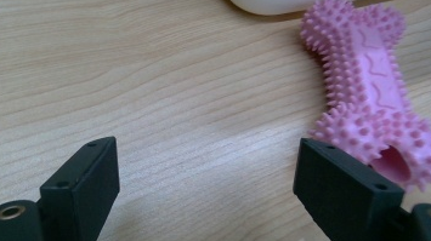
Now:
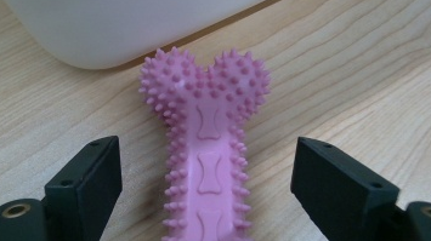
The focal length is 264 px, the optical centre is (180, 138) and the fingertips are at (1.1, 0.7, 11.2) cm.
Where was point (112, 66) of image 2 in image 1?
[271, 13]
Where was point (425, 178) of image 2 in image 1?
out of view
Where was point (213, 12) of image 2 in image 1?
out of view
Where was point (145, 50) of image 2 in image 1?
[298, 7]
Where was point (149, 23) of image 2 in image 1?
out of view
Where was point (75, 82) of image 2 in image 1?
[238, 23]
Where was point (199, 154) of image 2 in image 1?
[366, 53]
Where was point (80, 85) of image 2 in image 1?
[242, 25]
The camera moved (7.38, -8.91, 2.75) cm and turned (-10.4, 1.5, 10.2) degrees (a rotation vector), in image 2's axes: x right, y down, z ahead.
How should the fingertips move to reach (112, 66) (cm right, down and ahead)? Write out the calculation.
Same point in image 1: (271, 13)
Lens distortion: small
With the camera's turn undone = (271, 13) rotated by (10.4, -1.5, -10.2) degrees = (243, -66)
Parallax in y = -66 − 66 = -132 px
Pixels from centre = -66 − 138 = -204 px
Depth = (focal length × move down − pixels from centre × move ahead) / parallax = (264 × (-8.91) − (-204) × 2.75) / (-132) = (-2352.24 − (-561)) / (-132) = -1791.24 / (-132) = 13.6 cm
Right of the camera = (x − centre x) × depth / focal length = (112 − 180) × 13.6 / 264 = -3.5 cm
Down from the camera = (y − centre y) × depth / focal length = (66 − 138) × 13.6 / 264 = -3.7 cm
Offset = (right, down, depth) − fingertips = (-3.5, -3.7, 13.6) − (1.1, 0.7, 11.2) = (-4.6, -4.4, 2.4) cm
Would the fingertips close on that exact spot? no
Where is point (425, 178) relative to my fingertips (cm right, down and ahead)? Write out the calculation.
Same point in image 1: out of view, so can't triangulate
Depth by eye ≈ 12.2 cm
Right of the camera = (x − centre x) × depth / focal length = (425 − 180) × 12.2 / 264 = 11.3 cm
Down from the camera = (y − centre y) × depth / focal length = (178 − 138) × 12.2 / 264 = 1.8 cm
Offset = (right, down, depth) − fingertips = (11.3, 1.8, 12.2) − (1.1, 0.7, 11.2) = (10.2, 1.1, 1.0) cm
Would the fingertips close on that exact spot? no
